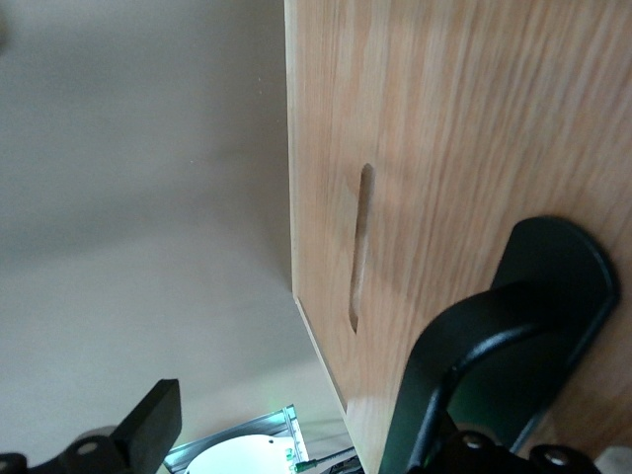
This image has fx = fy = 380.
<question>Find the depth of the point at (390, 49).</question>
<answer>0.158 meters.</answer>
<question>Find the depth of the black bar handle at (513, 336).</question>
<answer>0.094 meters.</answer>
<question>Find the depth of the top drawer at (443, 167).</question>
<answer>0.139 meters.</answer>
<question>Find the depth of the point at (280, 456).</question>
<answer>0.581 meters.</answer>
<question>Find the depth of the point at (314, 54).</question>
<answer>0.242 meters.</answer>
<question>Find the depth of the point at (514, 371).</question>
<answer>0.117 meters.</answer>
